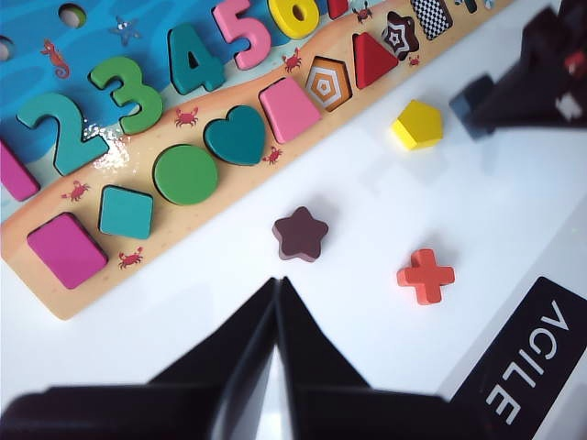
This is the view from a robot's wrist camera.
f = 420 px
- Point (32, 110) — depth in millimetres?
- 216 mm.
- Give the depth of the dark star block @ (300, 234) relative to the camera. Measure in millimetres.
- 259 mm.
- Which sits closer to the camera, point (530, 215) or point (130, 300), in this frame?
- Point (130, 300).
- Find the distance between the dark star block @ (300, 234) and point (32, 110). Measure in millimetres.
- 159 mm.
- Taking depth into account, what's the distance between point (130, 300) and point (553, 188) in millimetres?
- 310 mm.
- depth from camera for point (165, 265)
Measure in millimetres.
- 243 mm.
